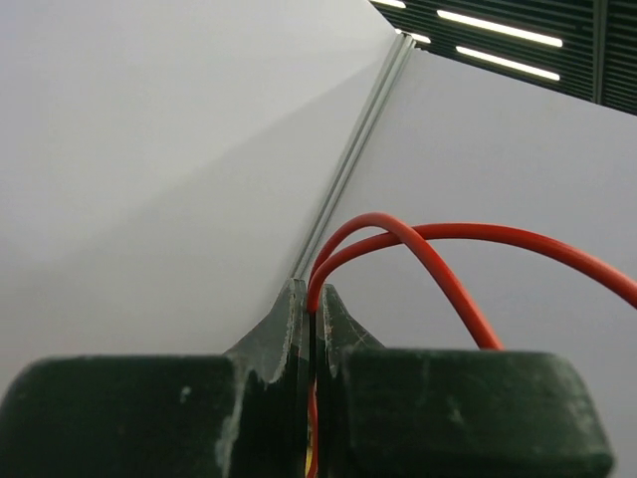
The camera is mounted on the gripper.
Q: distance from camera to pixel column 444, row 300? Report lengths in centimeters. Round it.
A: Roughly 79 cm from the viewpoint.
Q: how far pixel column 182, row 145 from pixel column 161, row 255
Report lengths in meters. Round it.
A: My estimate is 0.19 m.
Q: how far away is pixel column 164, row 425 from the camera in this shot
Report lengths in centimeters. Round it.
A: It's about 3 cm away.
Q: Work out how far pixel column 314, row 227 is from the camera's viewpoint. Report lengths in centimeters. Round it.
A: About 94 cm.
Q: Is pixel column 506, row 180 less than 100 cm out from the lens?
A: yes
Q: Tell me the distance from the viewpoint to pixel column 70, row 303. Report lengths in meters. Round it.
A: Around 0.57 m.
